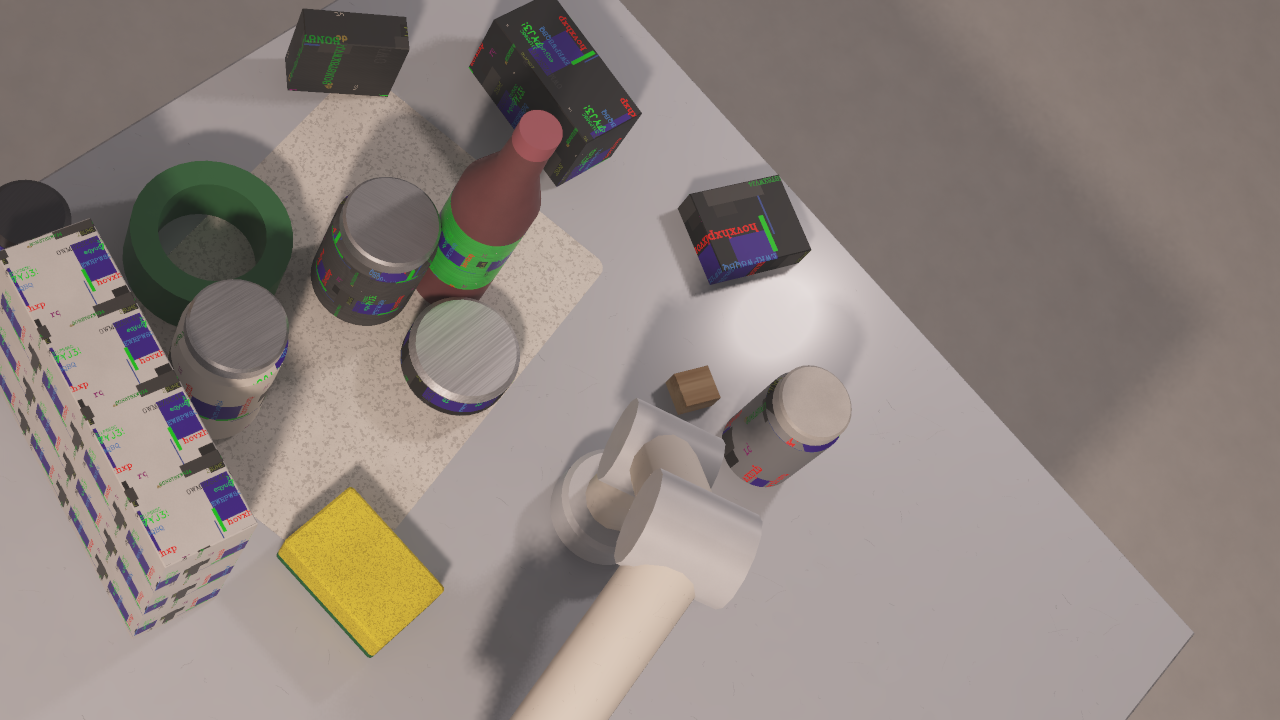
Q: Tell me how far into the scene the bottle at (491, 211) sits, measured from the camera.
A: 1.24 meters
Q: Does the point at (207, 353) appear closer to the camera than the box at (346, 52) in this picture?
A: yes
Q: Compare the jar at (376, 251) with the point at (1262, 410): which one is closer to the camera?
A: the jar at (376, 251)
